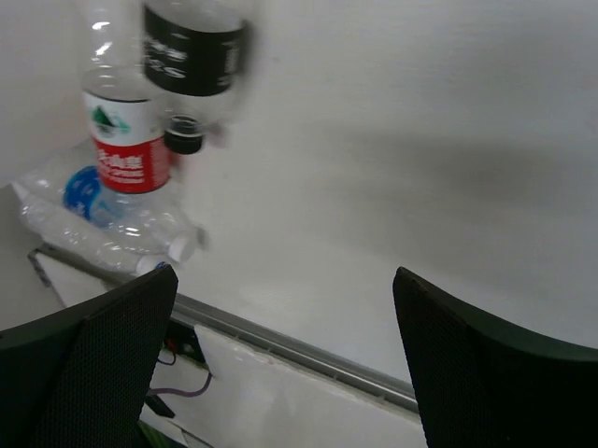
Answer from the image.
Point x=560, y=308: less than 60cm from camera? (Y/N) Y
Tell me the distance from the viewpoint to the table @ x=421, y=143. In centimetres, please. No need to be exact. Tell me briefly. The depth of the table @ x=421, y=143 is 24cm.
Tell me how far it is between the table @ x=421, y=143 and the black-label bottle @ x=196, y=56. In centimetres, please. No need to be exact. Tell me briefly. Measured in 3D, the distance from the table @ x=421, y=143 to the black-label bottle @ x=196, y=56 is 15cm.
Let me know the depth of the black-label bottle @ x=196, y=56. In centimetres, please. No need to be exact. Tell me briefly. The black-label bottle @ x=196, y=56 has a depth from the camera of 22cm.
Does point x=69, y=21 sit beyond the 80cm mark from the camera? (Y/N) N
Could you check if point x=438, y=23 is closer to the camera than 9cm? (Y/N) N
